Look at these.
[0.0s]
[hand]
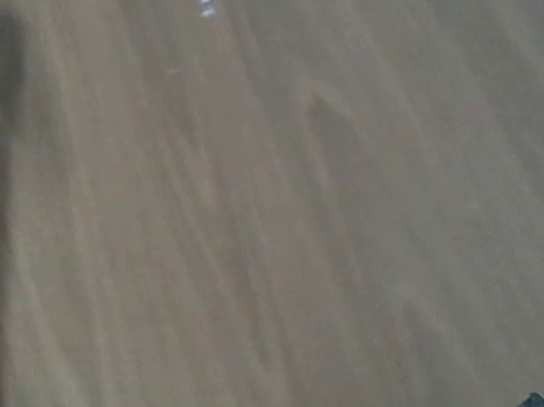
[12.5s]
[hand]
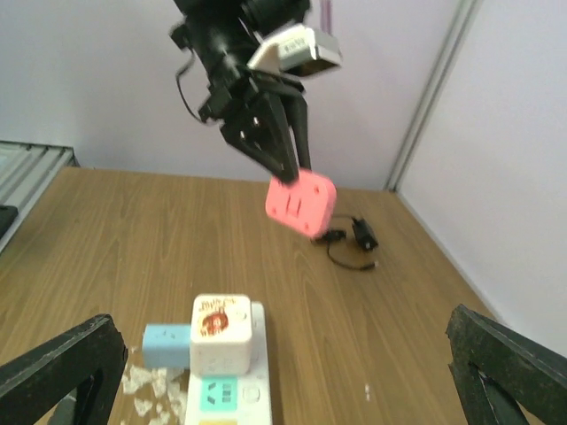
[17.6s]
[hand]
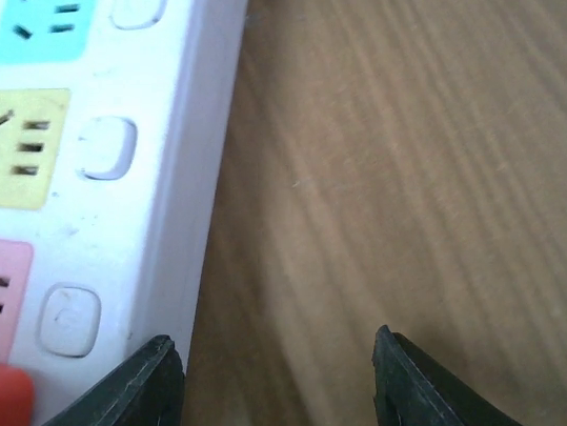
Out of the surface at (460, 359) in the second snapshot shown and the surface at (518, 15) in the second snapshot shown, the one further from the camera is the surface at (518, 15) in the second snapshot shown.
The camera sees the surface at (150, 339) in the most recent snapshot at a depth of 3.4 in.
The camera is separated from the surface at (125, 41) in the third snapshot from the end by 13.5 in.
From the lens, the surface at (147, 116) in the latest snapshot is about 3.8 in away.
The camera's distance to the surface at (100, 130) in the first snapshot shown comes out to 12.5 in.
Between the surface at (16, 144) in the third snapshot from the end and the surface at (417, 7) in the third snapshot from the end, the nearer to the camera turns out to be the surface at (16, 144) in the third snapshot from the end.
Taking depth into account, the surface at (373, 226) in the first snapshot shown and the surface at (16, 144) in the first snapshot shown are 6.7 in apart.
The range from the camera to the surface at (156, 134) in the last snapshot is 3.7 in.
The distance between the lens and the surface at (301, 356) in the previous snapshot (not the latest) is 16.2 in.
